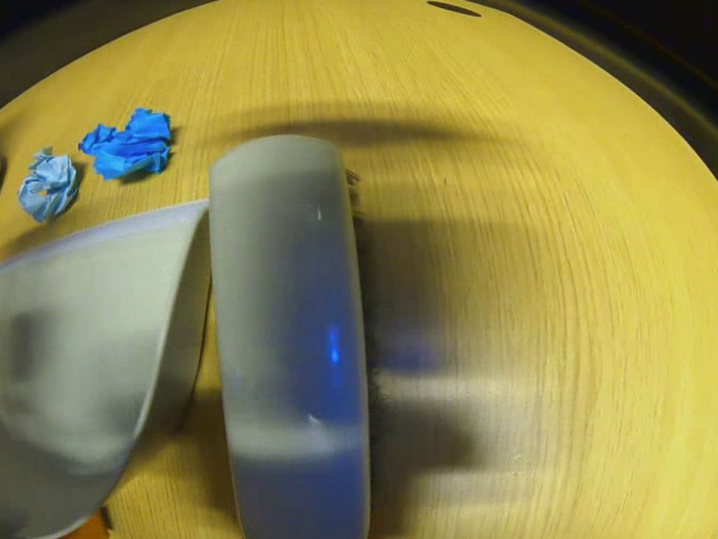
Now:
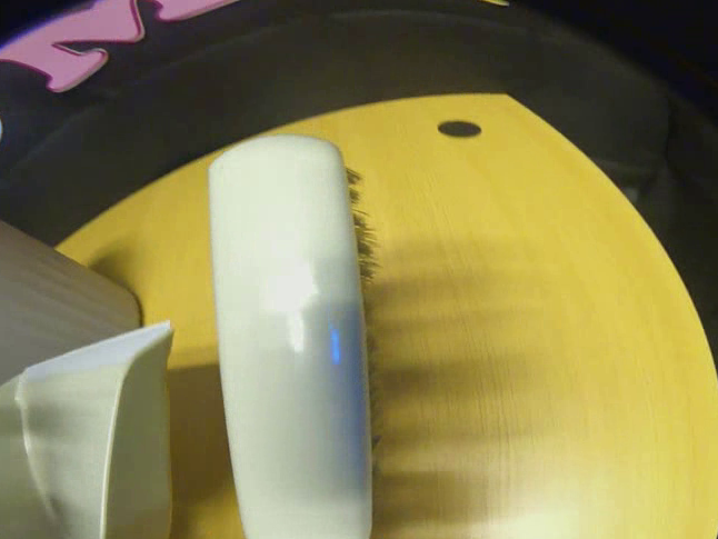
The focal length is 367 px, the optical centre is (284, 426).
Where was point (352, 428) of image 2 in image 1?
moved
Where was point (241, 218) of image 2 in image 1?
moved
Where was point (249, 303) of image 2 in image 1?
moved
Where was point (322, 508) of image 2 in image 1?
moved
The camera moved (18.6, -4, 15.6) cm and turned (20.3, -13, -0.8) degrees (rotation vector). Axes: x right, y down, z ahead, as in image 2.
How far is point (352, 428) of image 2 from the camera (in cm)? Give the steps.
Same point in image 1: it moved, so can't triangulate
Depth by eye ≈ 8.5 cm
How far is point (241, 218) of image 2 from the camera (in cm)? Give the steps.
Same point in image 1: it moved, so can't triangulate
Depth by eye ≈ 7.6 cm
